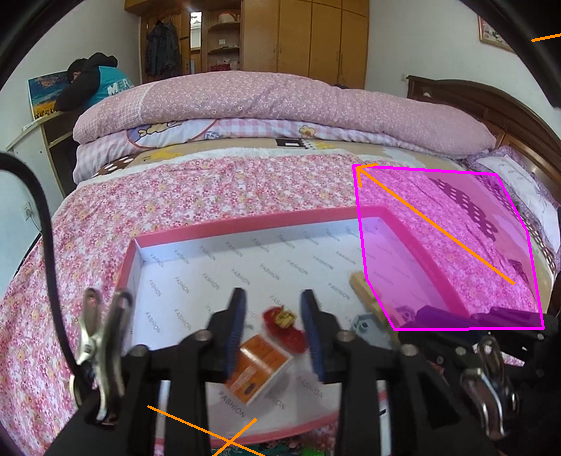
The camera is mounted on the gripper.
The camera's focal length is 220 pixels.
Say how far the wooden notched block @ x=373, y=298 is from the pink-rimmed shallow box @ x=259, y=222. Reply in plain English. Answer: ~0.127 metres
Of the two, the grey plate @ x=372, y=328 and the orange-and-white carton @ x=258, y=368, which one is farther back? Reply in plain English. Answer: Farther: the grey plate
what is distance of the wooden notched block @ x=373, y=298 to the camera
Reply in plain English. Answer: Close to 0.159 metres.
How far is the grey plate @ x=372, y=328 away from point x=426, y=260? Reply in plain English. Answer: Close to 0.098 metres.
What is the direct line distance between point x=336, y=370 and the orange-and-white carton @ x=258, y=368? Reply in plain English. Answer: It comes to 0.047 metres.
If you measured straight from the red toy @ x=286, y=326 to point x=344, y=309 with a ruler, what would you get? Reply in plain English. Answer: 0.057 metres
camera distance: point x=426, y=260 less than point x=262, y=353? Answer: no
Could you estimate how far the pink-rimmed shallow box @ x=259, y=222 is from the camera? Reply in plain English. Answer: The camera is 0.211 metres from the pink-rimmed shallow box @ x=259, y=222.
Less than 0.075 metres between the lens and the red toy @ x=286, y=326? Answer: no
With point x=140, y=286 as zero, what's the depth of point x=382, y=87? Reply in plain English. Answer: 1.644 metres behind.
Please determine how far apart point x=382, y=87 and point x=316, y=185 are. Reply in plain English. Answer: ~2.574 metres
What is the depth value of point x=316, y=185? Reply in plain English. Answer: Depth: 0.340 metres.
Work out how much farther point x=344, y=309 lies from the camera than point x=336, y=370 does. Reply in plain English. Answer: It's 0.103 metres farther away.
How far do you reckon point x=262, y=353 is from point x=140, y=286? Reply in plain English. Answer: About 0.137 metres, straight-line.
